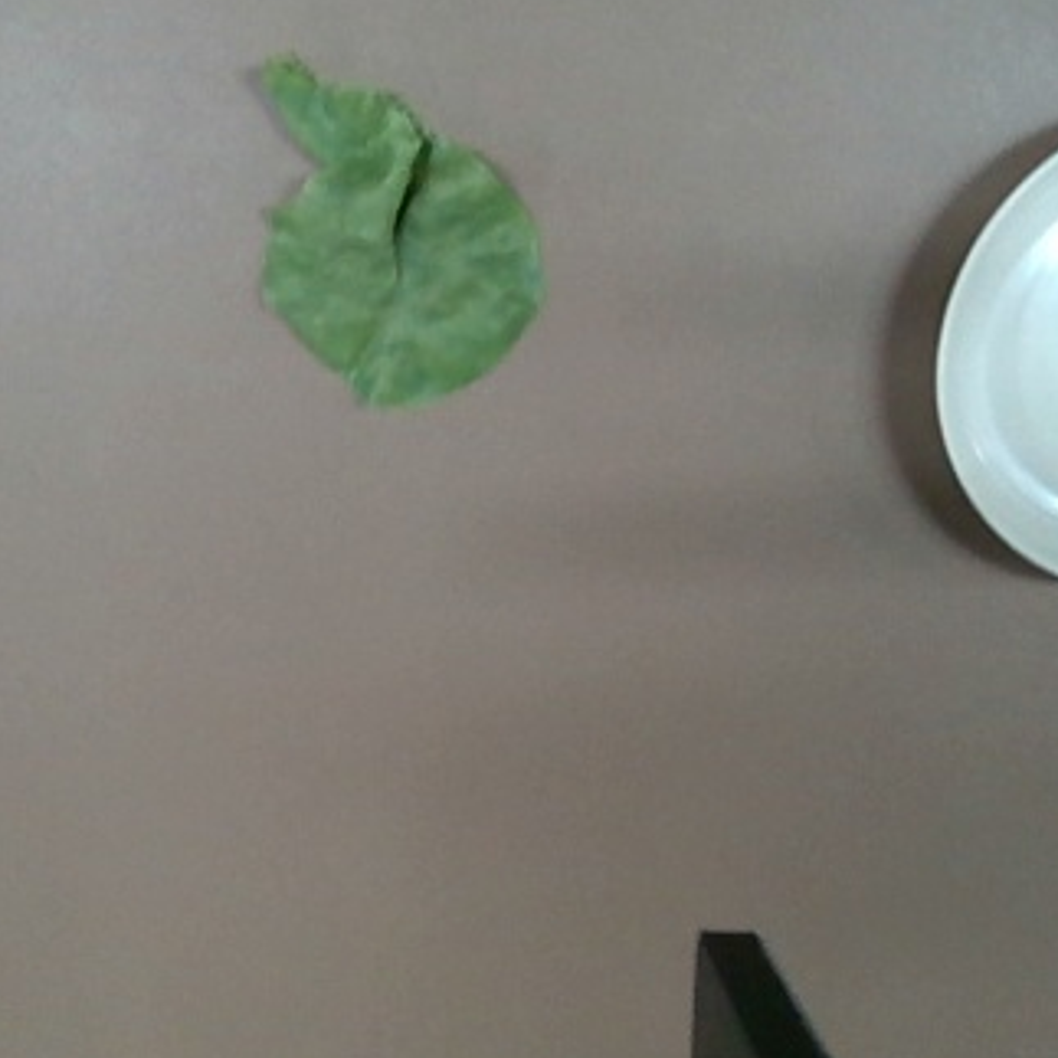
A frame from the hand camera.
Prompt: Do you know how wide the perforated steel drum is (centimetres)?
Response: Not in view

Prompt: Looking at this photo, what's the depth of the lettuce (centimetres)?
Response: Approx. 51.2cm

